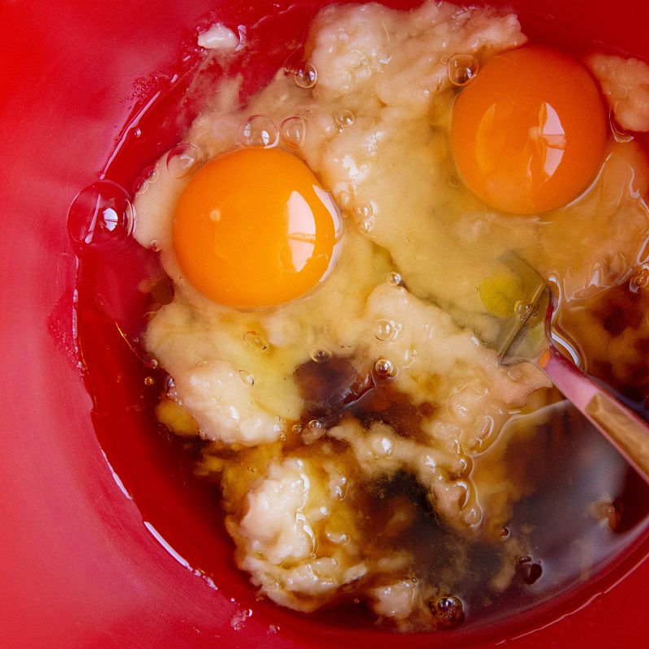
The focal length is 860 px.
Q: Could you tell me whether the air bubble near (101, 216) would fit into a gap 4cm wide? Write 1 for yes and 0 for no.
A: 1
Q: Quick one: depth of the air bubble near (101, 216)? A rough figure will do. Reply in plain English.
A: Measured from the camera, the air bubble near (101, 216) is 0.20m away.
